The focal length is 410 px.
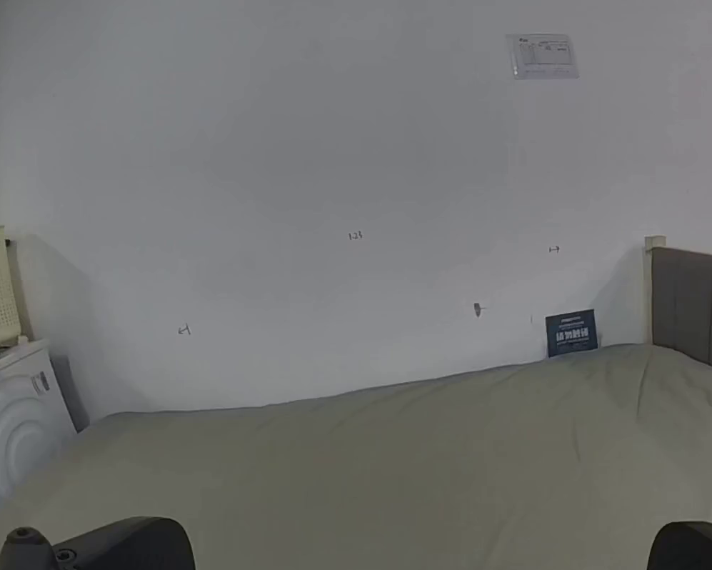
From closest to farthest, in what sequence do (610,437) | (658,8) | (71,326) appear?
(610,437)
(658,8)
(71,326)

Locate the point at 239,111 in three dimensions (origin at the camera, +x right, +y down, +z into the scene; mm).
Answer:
(-383, -550, 1209)

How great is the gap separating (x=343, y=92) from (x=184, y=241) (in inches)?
27.07

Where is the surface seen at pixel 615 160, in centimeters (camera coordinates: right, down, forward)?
(82.0, -43.2, 110.1)

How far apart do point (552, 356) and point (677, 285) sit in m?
0.470

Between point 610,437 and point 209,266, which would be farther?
point 209,266

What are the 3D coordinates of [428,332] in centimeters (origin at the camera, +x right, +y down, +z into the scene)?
(22.6, 14.8, 124.5)

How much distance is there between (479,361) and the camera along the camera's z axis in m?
1.241

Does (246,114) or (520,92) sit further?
(246,114)

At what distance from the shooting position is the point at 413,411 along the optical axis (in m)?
0.996

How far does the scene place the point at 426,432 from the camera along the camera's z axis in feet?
2.847

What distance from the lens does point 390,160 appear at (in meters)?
1.185

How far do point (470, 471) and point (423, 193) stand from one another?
2.644 ft

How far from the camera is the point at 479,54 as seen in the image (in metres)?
1.106

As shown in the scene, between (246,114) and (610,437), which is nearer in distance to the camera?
(610,437)

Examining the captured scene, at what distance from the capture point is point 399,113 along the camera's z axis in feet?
3.810

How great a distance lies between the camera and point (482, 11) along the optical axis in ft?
3.545

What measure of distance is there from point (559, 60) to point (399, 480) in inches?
51.01

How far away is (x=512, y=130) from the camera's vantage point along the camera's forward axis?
1.131m

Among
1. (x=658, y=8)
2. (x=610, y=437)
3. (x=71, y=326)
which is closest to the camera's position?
(x=610, y=437)

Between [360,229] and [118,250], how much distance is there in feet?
2.869

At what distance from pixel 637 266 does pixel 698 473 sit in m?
0.875

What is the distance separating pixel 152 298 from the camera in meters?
1.331
